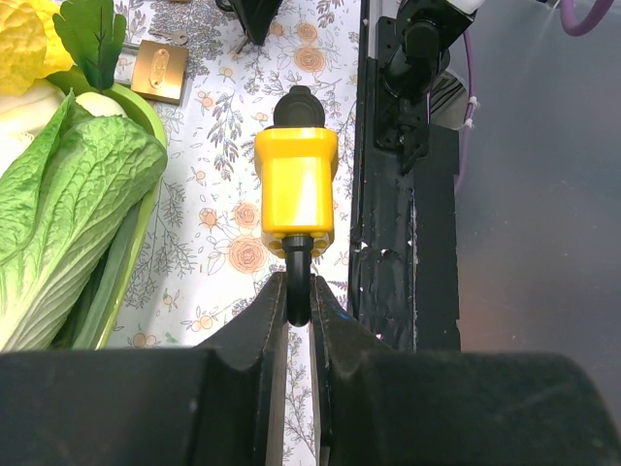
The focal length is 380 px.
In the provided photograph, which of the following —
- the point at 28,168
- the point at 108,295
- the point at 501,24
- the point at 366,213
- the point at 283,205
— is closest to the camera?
the point at 283,205

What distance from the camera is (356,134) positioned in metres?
0.455

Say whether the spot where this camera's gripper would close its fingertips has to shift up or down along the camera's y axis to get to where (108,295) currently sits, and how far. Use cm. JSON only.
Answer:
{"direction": "down", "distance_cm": 2.3}

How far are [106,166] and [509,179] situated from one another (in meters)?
0.470

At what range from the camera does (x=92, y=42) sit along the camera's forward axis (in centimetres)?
28.4

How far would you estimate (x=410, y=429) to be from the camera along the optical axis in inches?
1.23

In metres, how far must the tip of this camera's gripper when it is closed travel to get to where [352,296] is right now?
0.264

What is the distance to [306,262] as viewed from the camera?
12.4 centimetres

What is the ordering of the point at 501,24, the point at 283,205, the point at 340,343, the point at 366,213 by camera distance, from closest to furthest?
the point at 340,343 → the point at 283,205 → the point at 366,213 → the point at 501,24

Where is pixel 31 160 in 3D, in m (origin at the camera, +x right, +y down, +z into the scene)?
(-0.167, -0.047, 0.231)

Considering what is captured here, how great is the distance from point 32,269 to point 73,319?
0.058m

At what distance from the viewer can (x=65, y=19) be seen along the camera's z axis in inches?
10.22

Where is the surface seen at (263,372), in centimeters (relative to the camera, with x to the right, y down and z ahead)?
(-0.7, 2.3, 6.4)

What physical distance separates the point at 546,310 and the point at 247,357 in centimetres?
49.4

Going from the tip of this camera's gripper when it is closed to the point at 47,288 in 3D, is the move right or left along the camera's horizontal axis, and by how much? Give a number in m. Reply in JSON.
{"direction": "left", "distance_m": 0.150}

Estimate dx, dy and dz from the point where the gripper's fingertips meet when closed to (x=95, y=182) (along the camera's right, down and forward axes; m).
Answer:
(-0.129, -0.052, 0.089)

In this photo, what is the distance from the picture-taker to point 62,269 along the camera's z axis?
22.9 centimetres

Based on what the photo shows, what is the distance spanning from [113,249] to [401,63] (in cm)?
36.2

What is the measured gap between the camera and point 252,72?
1.464 feet

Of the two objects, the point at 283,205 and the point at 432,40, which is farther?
the point at 432,40

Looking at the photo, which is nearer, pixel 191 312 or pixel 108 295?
pixel 108 295

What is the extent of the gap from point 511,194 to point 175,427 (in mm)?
540

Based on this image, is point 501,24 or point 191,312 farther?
point 501,24

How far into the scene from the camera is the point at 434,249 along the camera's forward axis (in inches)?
17.22

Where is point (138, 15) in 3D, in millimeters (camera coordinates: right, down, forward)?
(-189, -254, 432)

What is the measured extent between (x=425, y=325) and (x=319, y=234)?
33.1 cm

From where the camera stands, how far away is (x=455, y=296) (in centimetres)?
42.7
